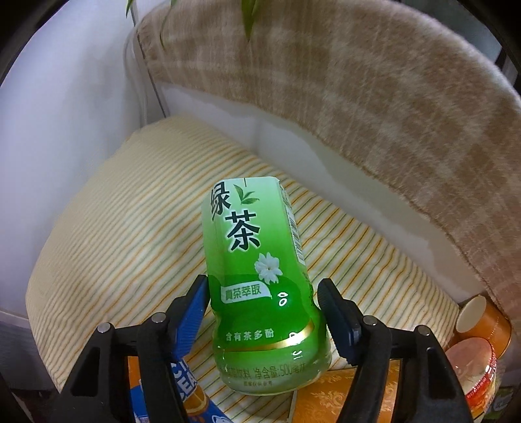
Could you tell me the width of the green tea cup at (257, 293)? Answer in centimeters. 5.0 centimeters.
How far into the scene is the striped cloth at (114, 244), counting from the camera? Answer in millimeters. 174 millimeters.
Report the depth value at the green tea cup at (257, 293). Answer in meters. 0.085 meters.
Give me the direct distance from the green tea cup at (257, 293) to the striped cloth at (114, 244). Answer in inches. 7.2 inches.
